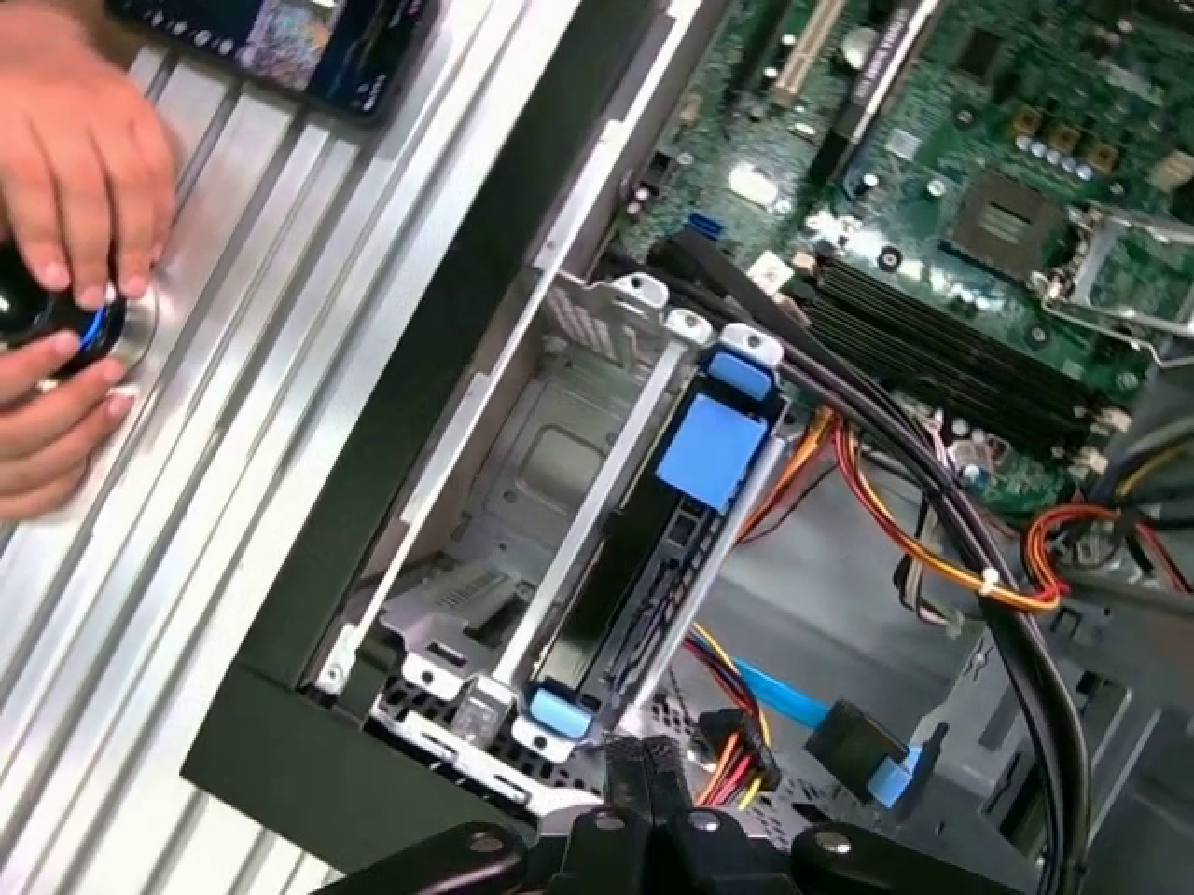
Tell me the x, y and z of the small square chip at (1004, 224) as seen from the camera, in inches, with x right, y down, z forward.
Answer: (7.3, -4.1, 13.1)
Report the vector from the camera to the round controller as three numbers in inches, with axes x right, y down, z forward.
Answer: (-9.3, -2.4, 14.2)
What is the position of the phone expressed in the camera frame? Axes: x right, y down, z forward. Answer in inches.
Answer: (-5.0, -7.8, 14.2)
